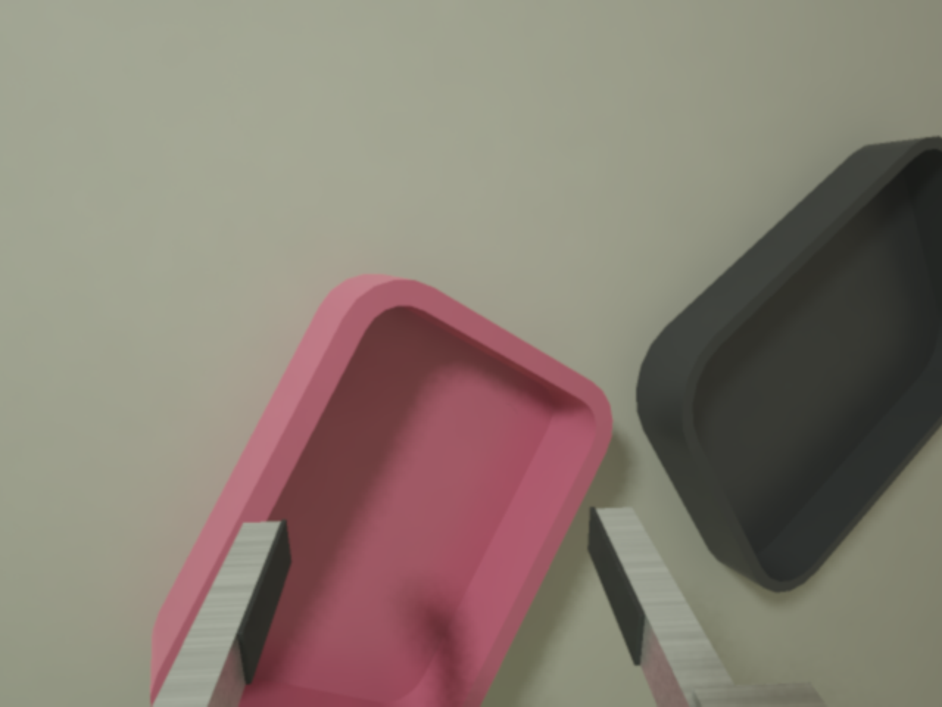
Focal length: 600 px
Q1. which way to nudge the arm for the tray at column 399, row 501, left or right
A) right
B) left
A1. B)

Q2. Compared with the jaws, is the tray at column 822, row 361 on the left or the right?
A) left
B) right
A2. B)

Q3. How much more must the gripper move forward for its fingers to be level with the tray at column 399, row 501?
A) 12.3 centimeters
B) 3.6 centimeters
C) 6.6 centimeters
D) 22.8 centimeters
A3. C)

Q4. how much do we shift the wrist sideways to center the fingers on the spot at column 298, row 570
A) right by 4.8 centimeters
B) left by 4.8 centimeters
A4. B)

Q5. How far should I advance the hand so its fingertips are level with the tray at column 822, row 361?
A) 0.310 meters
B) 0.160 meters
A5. B)

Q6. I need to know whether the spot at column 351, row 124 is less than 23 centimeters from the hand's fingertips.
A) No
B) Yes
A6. B)

